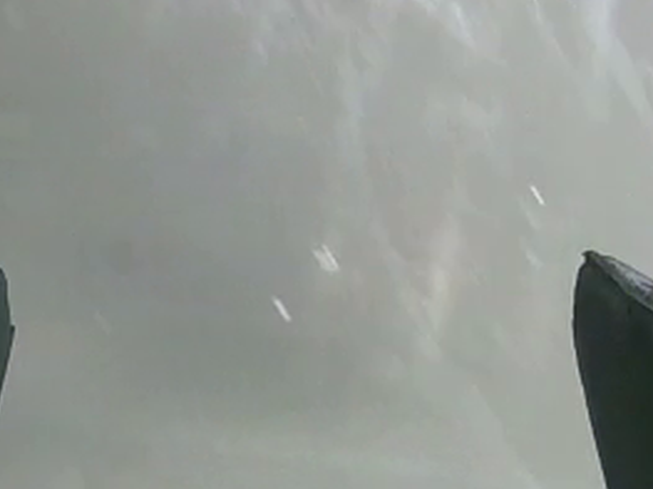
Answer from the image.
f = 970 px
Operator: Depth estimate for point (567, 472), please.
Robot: 26.8 cm
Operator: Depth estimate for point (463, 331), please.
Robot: 25.6 cm
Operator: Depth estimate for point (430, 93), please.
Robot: 24.7 cm
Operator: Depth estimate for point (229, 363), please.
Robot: 24.3 cm
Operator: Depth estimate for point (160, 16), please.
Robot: 22.9 cm
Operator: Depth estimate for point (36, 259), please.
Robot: 23.0 cm
